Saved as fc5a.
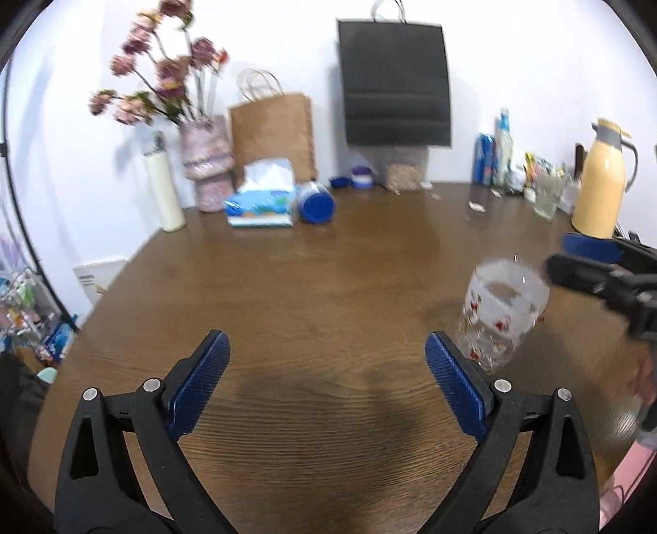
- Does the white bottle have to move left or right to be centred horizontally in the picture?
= left
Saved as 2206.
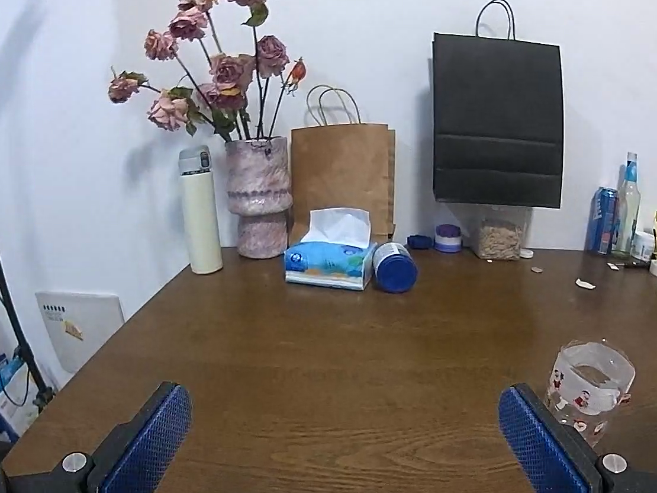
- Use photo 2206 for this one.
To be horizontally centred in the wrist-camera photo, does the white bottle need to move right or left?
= right
